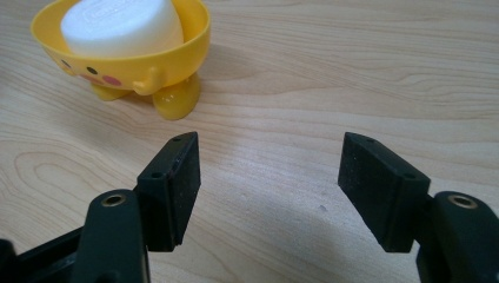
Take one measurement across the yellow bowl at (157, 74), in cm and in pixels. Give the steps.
True span ≈ 8.9 cm
Opposite edges: (53, 59), (204, 59)
Span in pixels = 204 - 53 = 151 px
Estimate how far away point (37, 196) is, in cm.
15.5
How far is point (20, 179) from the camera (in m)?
0.163
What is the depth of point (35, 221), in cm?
14.5
